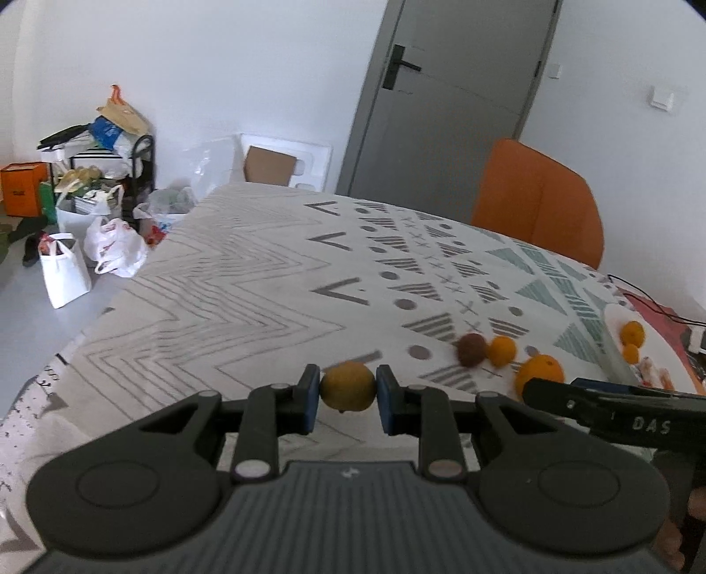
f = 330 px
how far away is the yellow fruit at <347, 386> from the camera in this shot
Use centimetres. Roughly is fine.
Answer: Close to 13 cm.
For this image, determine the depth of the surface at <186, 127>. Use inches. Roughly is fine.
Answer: Its depth is about 52 in.
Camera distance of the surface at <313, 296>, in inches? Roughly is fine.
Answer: Approximately 10 in.
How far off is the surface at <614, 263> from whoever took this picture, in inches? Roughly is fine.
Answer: The surface at <614, 263> sits about 35 in away.
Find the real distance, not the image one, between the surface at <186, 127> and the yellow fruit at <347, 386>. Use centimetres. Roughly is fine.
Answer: ~168 cm
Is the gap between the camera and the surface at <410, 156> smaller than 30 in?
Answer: no
